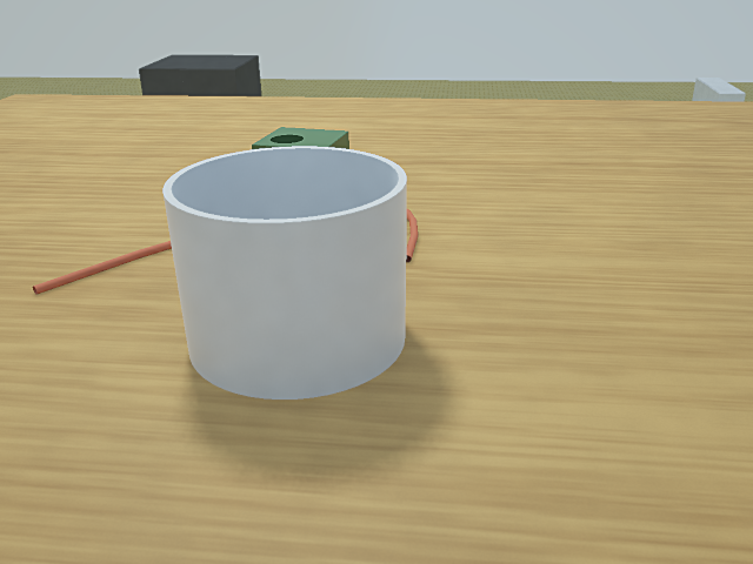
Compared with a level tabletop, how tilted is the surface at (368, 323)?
~90°
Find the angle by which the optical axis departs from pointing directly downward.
~64°
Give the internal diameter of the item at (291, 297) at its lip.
~11.0 centimeters
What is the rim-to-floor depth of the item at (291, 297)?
~8.8 centimeters
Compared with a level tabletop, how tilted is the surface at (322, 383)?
~89°
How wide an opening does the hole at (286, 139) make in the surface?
~2.8 centimeters
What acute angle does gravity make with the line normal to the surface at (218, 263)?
~90°
